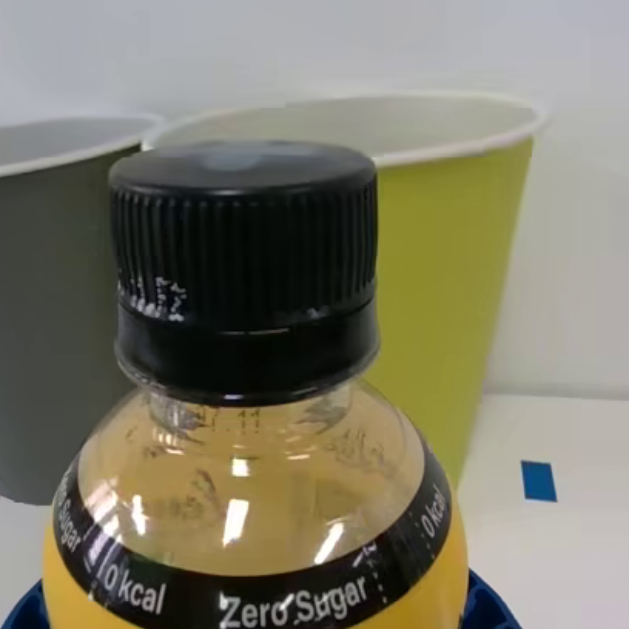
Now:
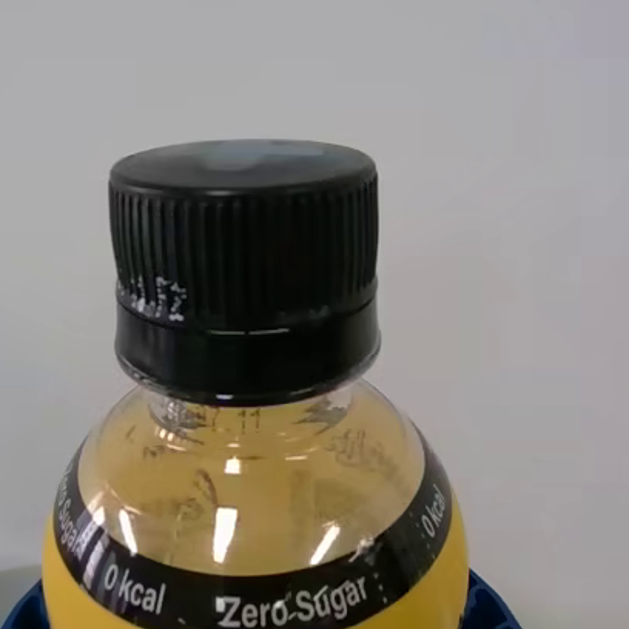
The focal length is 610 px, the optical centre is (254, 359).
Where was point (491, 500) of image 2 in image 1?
out of view
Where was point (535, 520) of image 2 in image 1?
out of view
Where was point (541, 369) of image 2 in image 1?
out of view
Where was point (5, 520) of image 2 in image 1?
[40, 63]
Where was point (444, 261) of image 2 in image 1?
out of view
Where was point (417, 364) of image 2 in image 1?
out of view
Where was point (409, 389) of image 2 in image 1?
out of view
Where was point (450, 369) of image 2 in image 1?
out of view
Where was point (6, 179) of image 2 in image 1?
out of view
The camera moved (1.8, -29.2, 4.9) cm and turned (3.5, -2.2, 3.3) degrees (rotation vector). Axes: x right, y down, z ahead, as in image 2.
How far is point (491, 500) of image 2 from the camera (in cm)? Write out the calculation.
Match in image 1: out of view, so can't triangulate
Depth by eye ≈ 30.8 cm
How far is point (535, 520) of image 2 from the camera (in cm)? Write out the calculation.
Match in image 1: out of view, so can't triangulate
Depth by eye ≈ 30.6 cm
